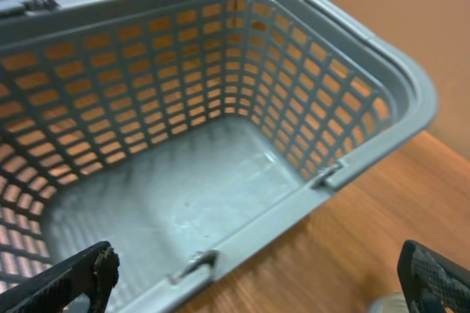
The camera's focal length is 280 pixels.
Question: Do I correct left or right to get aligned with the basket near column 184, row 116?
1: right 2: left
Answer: 2

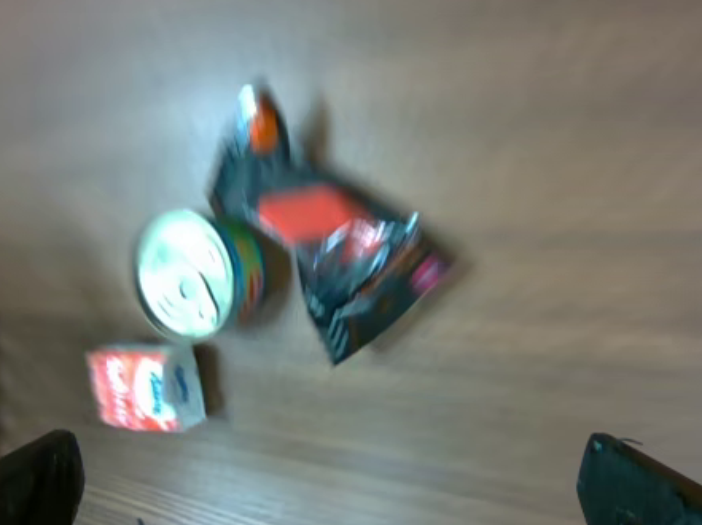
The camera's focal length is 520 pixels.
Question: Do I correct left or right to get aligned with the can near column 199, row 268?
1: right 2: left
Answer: 2

